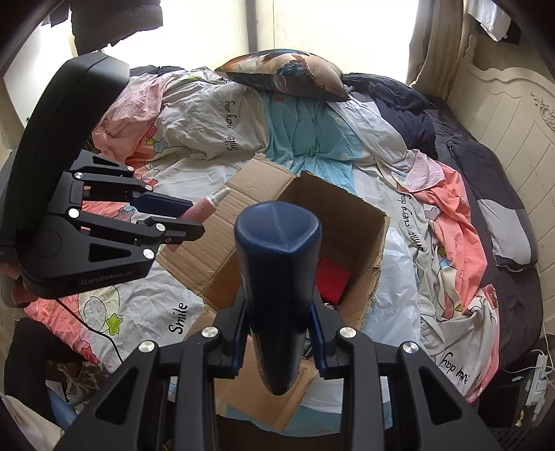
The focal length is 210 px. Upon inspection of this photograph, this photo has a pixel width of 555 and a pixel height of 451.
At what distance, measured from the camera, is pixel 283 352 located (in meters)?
0.097

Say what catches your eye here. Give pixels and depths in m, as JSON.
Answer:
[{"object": "box", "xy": [361, 222], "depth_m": 0.342}]

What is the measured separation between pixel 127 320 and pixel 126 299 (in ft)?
0.168

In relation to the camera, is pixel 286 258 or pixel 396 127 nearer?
pixel 286 258

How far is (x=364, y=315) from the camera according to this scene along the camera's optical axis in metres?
0.221

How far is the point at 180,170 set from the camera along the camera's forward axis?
1.880ft

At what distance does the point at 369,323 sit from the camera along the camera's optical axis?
351mm

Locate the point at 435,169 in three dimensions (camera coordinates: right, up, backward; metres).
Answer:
(0.497, 0.215, -0.512)

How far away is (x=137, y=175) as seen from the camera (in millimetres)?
576

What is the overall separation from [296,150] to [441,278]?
1.679ft

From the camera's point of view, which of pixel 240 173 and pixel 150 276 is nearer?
pixel 240 173

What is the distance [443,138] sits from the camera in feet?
2.266

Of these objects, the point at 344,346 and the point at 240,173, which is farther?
the point at 240,173

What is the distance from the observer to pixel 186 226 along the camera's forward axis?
0.499 feet

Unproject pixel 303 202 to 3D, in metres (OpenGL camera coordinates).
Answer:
(0.046, 0.064, -0.380)

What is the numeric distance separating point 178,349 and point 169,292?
381 millimetres

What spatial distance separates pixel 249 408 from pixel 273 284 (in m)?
0.187

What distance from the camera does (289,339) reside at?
0.297ft
